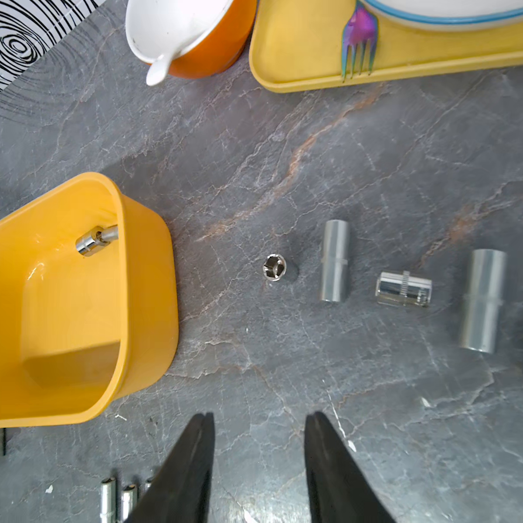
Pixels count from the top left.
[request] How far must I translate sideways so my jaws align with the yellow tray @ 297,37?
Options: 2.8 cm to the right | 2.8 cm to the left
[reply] 2.8 cm to the right
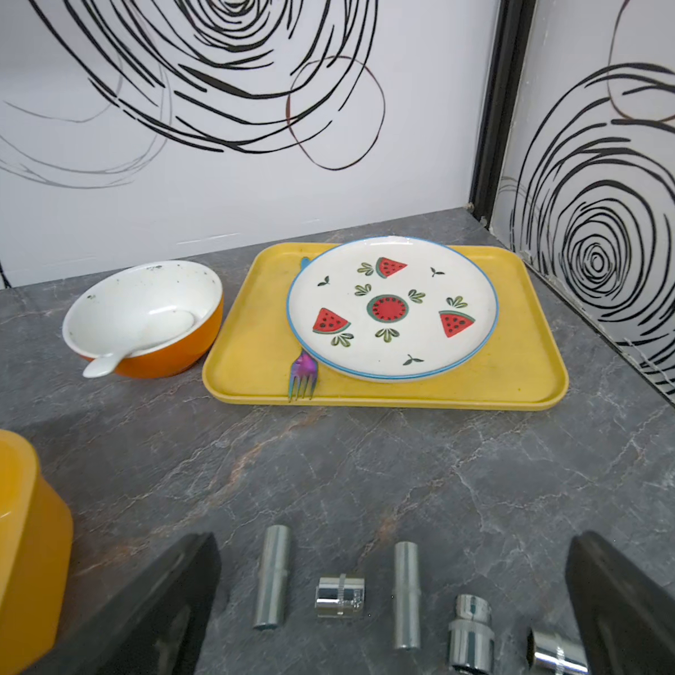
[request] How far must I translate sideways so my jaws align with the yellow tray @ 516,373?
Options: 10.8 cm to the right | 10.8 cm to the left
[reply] 10.8 cm to the right
